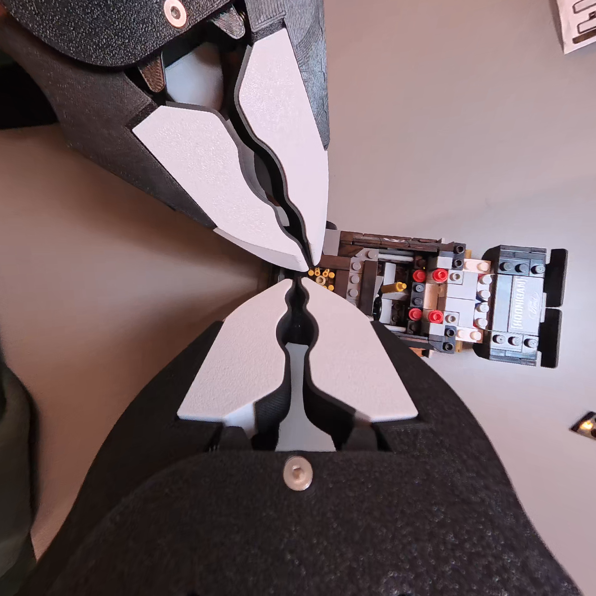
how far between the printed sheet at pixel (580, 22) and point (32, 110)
Around 38.5 cm.
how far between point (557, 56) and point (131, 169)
Around 27.2 cm.
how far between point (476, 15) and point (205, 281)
Around 26.5 cm.
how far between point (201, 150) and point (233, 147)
Around 1.1 cm.
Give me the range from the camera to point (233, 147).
Roughly 9.4 cm from the viewpoint.
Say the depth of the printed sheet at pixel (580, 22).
It's roughly 16.3 cm from the lens.
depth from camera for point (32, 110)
Approximately 18.7 cm.
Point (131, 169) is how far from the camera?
Depth: 8.6 cm.
